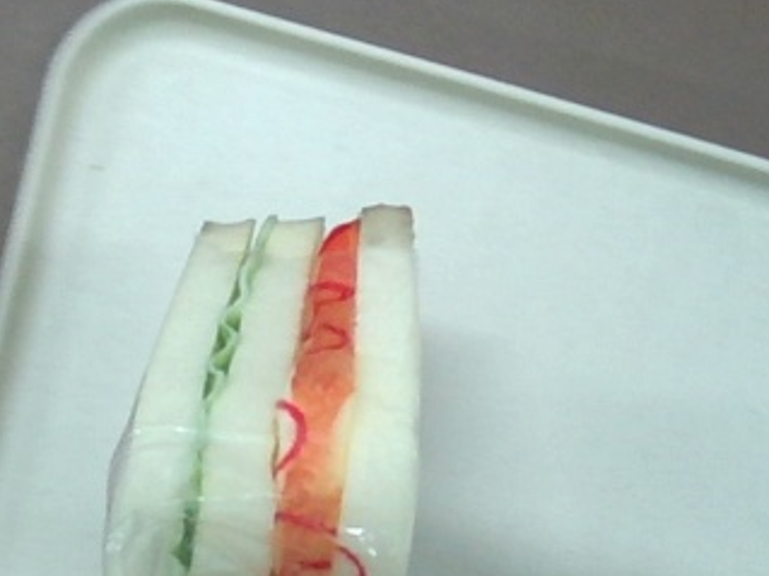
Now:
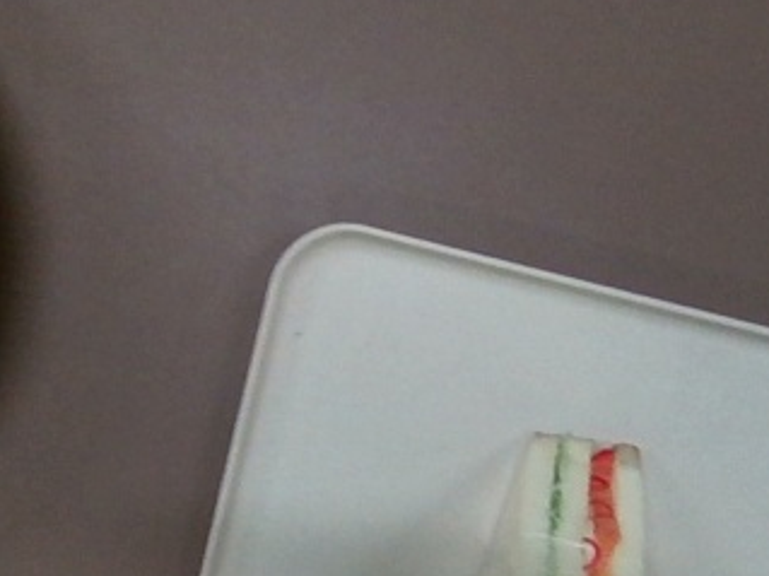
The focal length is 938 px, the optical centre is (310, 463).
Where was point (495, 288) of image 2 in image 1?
[389, 101]
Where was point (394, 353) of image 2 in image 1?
[238, 197]
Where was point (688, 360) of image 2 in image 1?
[673, 217]
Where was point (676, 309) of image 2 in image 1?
[657, 136]
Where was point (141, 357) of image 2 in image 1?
out of view
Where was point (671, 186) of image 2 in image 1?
out of view
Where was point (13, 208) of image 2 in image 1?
out of view
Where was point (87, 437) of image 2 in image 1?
out of view
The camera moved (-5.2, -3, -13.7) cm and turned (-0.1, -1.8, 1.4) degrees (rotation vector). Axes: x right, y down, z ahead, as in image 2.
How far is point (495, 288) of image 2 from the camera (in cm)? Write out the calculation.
Same point in image 1: (389, 101)
Lens distortion: small
Corrected for the turn = (389, 101) rotated by (0.1, 1.8, -1.4) degrees = (410, 96)
Shift in y = 96 - 288 = -192 px
Pixels from centre = 96 - 463 = -367 px
Depth = (focal length · move down - pixels from centre · move ahead) / shift = (938 · (-3) - (-367) · (-13.7)) / (-192) = (-2814 - 5027.9) / (-192) = -7841.9 / (-192) = 40.8 cm
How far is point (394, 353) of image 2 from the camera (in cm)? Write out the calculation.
Same point in image 1: (238, 197)
Lens distortion: small
Corrected for the turn = (238, 197) rotated by (0.1, 1.8, -1.4) degrees = (261, 197)
Shift in y = 197 - 353 = -156 px
Pixels from centre = 197 - 463 = -266 px
Depth = (focal length · move down - pixels from centre · move ahead) / shift = (938 · (-3) - (-266) · (-13.7)) / (-156) = (-2814 - 3644.2) / (-156) = -6458.2 / (-156) = 41.4 cm
